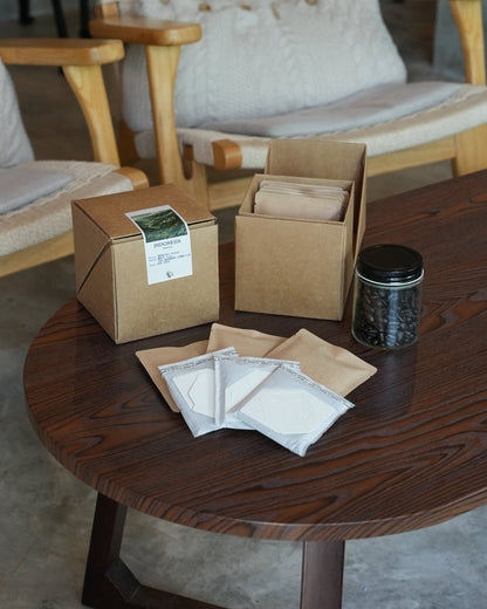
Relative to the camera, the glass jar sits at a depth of 1.3 meters.
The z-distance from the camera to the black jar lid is 1.3 meters.
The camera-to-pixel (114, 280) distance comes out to 1.3 meters.
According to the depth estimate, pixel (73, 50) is 1.9 meters from the camera.
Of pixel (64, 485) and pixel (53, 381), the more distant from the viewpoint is pixel (64, 485).
